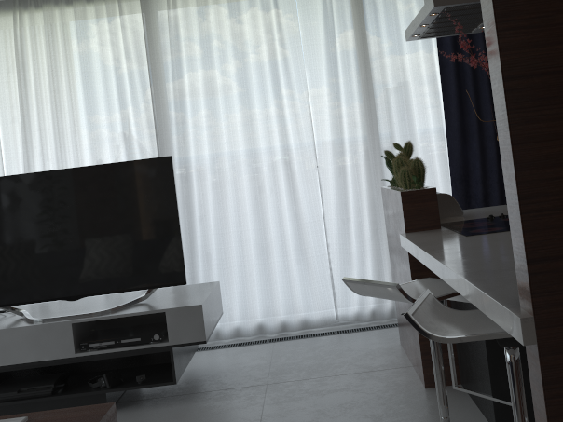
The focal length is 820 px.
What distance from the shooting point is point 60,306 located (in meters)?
4.92

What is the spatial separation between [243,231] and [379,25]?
1749 millimetres

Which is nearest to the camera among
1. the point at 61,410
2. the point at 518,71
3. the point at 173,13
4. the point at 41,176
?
the point at 518,71

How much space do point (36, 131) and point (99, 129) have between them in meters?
0.46

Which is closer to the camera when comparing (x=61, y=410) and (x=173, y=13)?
(x=61, y=410)

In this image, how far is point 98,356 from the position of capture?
434 cm

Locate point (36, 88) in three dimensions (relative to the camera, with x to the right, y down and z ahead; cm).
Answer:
(-173, -87, 583)

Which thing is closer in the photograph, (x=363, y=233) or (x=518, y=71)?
(x=518, y=71)

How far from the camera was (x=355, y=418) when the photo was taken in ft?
12.3

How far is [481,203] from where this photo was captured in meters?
5.70

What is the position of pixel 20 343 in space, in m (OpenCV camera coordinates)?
(-1.34, 0.67, 4.35)

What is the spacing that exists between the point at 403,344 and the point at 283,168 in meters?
1.56

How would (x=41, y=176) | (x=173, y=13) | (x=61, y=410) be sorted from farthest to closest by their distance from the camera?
(x=173, y=13) > (x=41, y=176) > (x=61, y=410)

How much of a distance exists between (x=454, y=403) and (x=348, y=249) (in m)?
2.11

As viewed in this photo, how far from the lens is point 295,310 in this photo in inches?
230

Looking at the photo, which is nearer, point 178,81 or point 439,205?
point 439,205

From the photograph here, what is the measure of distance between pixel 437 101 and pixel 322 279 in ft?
4.88

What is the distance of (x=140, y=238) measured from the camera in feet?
14.8

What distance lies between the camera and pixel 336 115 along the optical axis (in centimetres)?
571

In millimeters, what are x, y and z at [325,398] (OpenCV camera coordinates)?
(220, 916, 4144)

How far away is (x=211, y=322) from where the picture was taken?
4585mm

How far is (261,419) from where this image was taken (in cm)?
394

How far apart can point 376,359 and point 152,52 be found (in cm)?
264
